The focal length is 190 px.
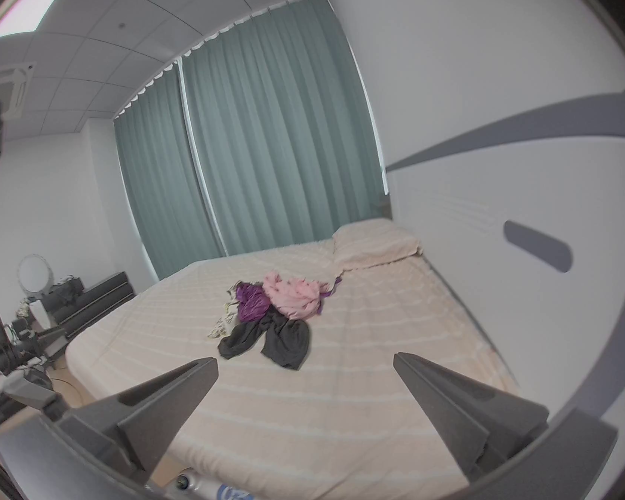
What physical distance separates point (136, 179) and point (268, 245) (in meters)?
2.255

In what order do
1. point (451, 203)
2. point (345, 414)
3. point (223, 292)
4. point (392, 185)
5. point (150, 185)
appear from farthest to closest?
point (150, 185), point (392, 185), point (223, 292), point (451, 203), point (345, 414)

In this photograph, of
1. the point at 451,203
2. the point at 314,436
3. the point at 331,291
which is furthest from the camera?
the point at 331,291

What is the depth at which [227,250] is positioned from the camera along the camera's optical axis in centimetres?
213.4

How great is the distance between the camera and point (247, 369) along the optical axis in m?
0.445

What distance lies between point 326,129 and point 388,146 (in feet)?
2.244

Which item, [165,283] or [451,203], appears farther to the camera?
[165,283]

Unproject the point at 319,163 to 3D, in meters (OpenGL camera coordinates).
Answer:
(0.067, 0.782, -1.675)

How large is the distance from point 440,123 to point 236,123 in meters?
1.871

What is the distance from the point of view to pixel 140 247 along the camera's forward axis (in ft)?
7.637

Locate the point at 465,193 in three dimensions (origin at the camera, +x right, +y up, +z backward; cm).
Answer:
(37.2, 14.1, -39.5)

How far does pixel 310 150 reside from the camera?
1.643 meters

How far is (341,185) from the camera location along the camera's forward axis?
1714 millimetres

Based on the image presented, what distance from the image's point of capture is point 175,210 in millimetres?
2092

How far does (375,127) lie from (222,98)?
1.539 m

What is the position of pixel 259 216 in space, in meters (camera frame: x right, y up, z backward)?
(-0.537, 0.345, -1.926)

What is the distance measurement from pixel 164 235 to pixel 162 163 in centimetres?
97.0

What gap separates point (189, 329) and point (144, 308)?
0.658m

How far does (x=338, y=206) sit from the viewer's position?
5.831 feet

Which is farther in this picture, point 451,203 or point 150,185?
point 150,185

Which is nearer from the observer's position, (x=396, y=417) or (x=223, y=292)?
(x=396, y=417)

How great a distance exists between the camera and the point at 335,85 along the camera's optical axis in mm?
1415

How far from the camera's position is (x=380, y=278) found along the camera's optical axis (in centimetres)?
75.9
